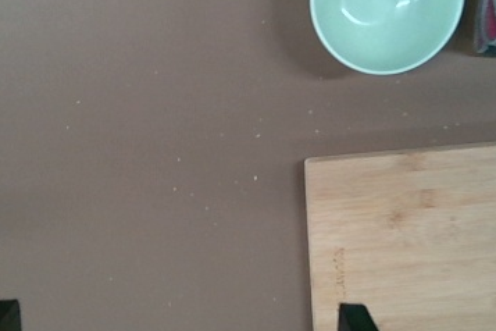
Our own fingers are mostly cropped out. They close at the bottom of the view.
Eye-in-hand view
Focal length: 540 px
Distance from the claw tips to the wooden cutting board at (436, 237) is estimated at 40 cm.
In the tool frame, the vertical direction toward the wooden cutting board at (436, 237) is down.
